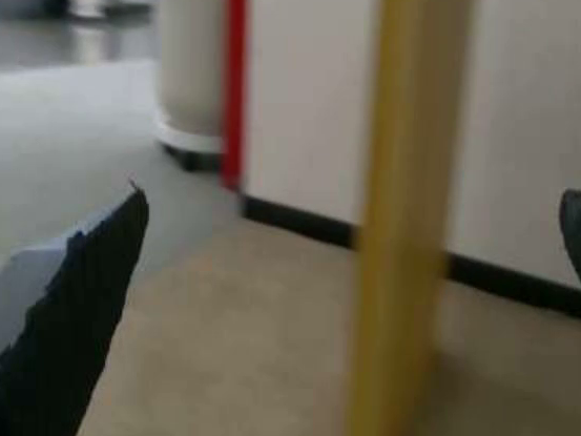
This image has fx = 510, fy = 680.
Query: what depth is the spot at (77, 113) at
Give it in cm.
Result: 224.4
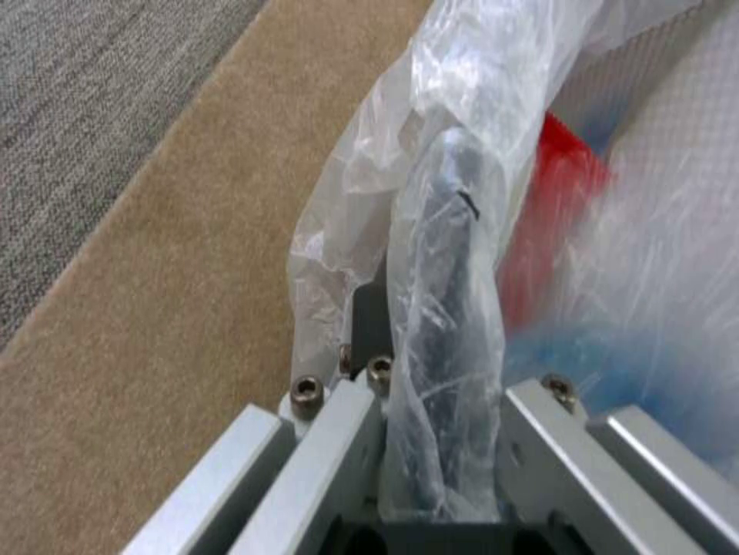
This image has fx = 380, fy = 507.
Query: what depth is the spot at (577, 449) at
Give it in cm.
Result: 7.2
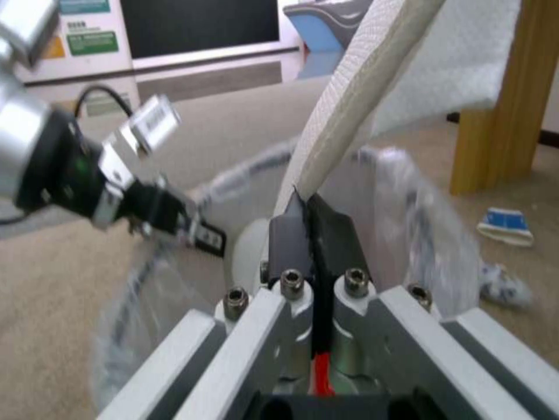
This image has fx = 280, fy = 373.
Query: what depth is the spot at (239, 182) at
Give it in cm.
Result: 27.8
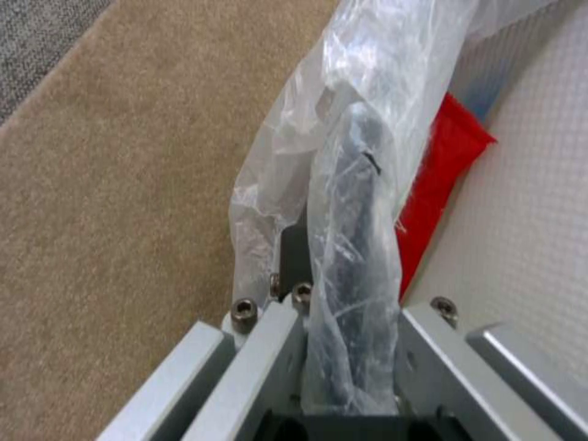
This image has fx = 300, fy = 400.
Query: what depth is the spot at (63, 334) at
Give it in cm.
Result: 25.9
